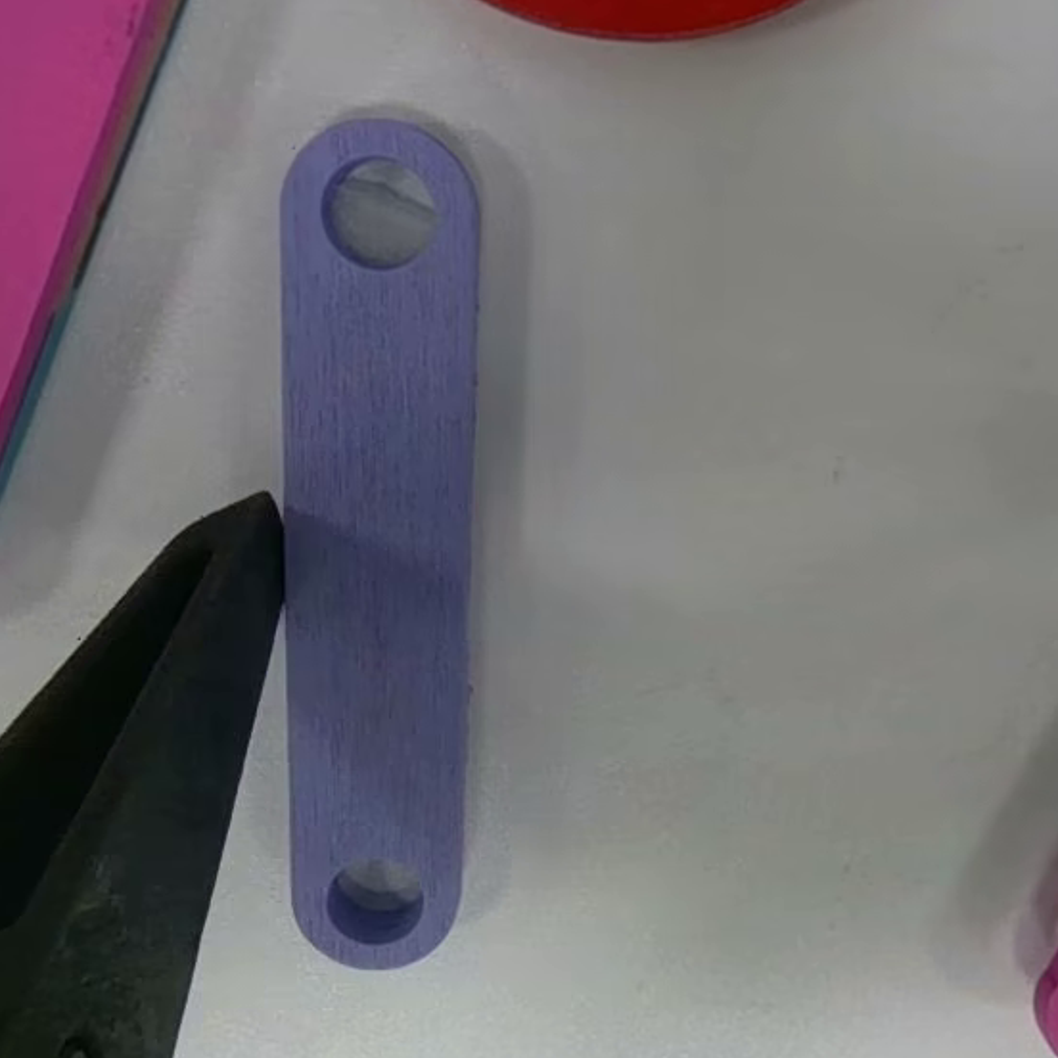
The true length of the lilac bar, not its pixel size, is 0.09 m.
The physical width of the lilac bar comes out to 0.02 m.
